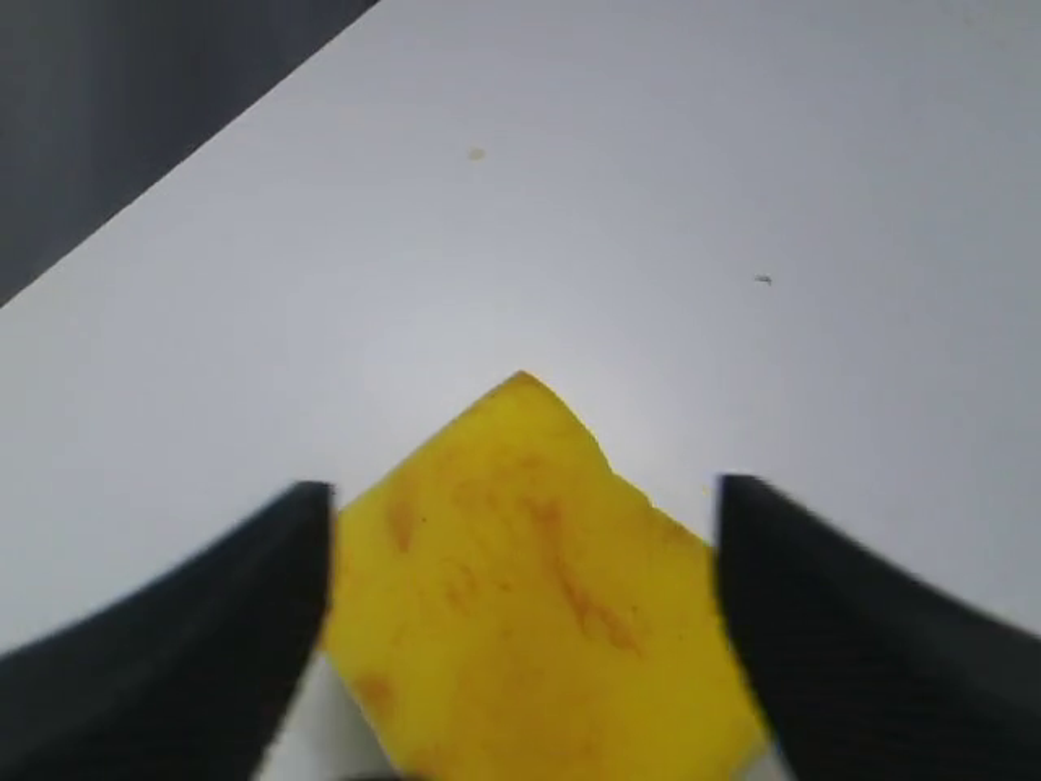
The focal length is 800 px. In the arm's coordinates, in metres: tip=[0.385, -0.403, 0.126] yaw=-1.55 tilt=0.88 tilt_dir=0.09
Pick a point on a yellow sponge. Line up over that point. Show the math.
Yellow sponge: at (522, 630)
Spot straight below the gripper: (557, 671)
Offset right in the image ≈ -0.009 m
Offset up in the image ≈ 0.010 m
Image right, in the arm's axes = (cos(yaw), sin(yaw)) = (cos(-1.55), sin(-1.55)) = (0.021, -1.000)
Image up, in the arm's axes = (-sin(yaw), cos(yaw)) = (1.000, 0.021)
Move = offset right × image right + offset up × image up = -0.009 × (0.021, -1.000) + 0.010 × (1.000, 0.021) = (0.010, 0.009) m
New position = tip + move = (0.385, -0.403) + (0.010, 0.009) = (0.395, -0.394) m
Distance to move = √(0.010² + 0.009²) = 0.013 m
Lined up already (within 0.02 m)? 0.013 < 0.02, so yes
